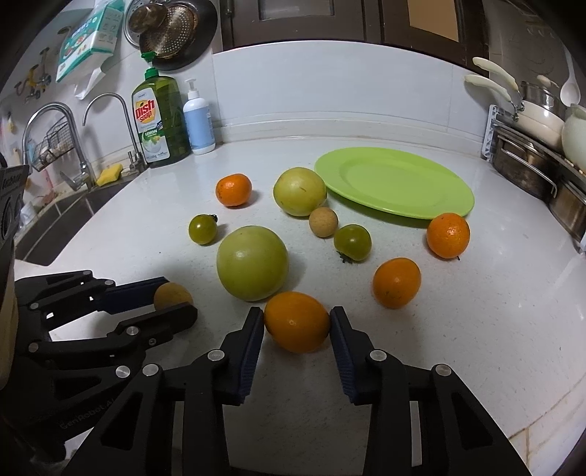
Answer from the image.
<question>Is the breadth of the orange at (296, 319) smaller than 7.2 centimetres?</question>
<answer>Yes.</answer>
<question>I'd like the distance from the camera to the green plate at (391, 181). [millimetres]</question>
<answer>Approximately 276 millimetres.</answer>
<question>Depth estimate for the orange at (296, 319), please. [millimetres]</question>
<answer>Depth: 107 millimetres.</answer>
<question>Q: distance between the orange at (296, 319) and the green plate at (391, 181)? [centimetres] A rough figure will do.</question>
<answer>~25 centimetres</answer>
